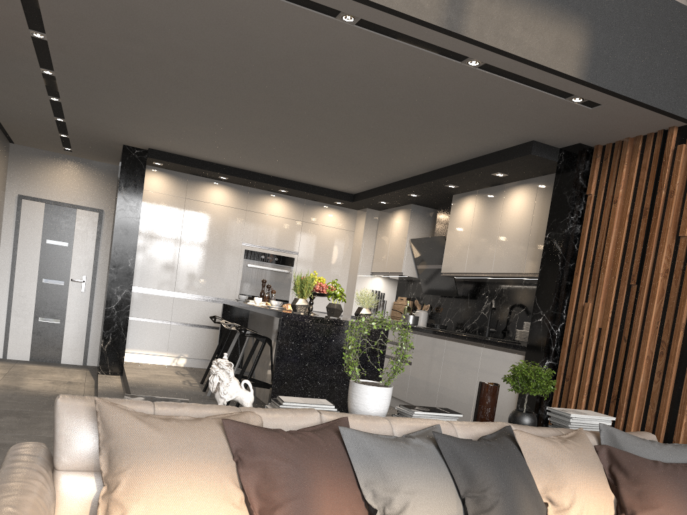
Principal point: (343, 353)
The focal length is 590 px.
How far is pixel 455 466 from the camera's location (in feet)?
7.60

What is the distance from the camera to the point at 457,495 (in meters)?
2.28

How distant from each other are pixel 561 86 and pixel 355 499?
2625mm

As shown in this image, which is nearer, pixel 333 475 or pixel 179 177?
pixel 333 475

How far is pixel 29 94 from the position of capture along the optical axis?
494cm

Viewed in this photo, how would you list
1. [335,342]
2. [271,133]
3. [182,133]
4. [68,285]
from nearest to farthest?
[335,342], [271,133], [182,133], [68,285]

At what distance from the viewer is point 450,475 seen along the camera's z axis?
2.31 m

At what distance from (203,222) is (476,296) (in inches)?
132

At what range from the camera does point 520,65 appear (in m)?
3.10

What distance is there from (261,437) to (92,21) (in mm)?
2766

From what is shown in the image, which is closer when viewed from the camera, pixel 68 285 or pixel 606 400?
pixel 606 400

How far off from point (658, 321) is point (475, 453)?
2003mm

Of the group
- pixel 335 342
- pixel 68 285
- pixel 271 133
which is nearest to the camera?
pixel 335 342

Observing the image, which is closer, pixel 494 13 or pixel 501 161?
pixel 494 13

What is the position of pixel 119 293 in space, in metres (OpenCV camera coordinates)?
(-2.49, -0.66, 6.52)

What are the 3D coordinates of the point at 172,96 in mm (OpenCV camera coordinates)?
(-1303, -1949, 4465)

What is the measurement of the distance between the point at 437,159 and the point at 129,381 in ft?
11.7

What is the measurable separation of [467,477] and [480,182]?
148 inches

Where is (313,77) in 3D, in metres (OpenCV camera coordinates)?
(-0.19, -1.73, 3.68)

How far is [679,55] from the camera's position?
3.41 m

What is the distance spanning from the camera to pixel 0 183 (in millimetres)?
6793

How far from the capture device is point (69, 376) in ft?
22.4

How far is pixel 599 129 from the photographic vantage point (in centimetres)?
387
